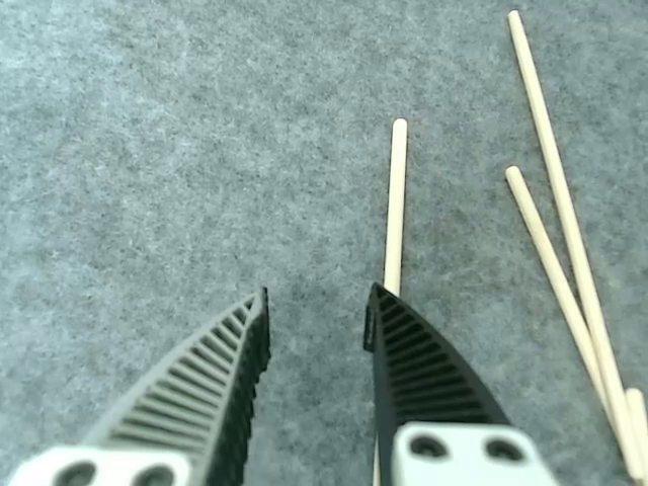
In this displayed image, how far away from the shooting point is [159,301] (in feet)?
0.525

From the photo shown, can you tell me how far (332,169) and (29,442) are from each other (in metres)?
0.139

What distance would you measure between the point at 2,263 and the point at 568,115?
233 mm

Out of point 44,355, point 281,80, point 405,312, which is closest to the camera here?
point 405,312

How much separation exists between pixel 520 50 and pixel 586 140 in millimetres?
50

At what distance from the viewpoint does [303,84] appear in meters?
0.188

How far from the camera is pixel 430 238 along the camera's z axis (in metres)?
0.182

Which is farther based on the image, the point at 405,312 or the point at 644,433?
the point at 644,433

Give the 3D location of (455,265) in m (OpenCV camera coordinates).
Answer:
(0.052, 0.008, 0.181)

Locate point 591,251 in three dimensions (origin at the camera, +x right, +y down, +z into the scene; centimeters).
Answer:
(11.2, 0.3, 19.3)

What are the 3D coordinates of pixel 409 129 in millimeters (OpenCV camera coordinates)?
(36, -49, 192)

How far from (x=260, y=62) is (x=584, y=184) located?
14.8 centimetres

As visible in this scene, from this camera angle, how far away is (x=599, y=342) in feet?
0.587

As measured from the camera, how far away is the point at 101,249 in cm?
16.1

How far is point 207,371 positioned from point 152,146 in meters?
0.108

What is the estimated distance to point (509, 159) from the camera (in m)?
0.196

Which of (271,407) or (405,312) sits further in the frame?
(271,407)

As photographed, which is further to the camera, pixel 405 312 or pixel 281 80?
pixel 281 80

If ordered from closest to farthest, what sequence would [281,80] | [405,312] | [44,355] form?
[405,312]
[44,355]
[281,80]

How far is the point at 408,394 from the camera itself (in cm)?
9.4

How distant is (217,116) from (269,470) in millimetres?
130

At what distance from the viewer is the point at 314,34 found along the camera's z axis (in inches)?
7.66

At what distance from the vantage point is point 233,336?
0.108m
